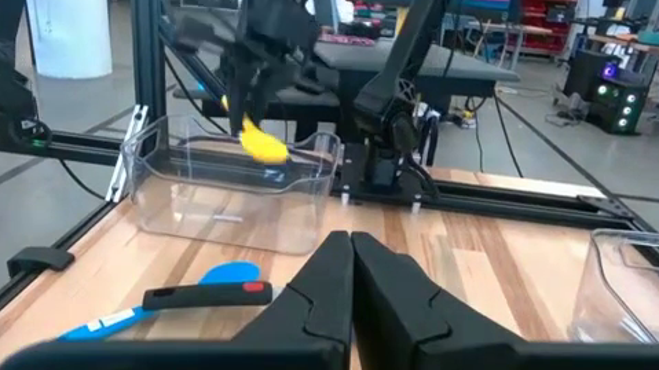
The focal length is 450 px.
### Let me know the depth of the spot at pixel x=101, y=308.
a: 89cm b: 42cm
b

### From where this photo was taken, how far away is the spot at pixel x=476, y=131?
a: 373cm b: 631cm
a

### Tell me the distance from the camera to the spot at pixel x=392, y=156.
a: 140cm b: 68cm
b

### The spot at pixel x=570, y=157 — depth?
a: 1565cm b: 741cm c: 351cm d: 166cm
c

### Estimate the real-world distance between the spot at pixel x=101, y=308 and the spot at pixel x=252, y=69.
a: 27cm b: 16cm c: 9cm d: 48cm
a

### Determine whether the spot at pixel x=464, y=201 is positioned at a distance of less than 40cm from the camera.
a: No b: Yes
a

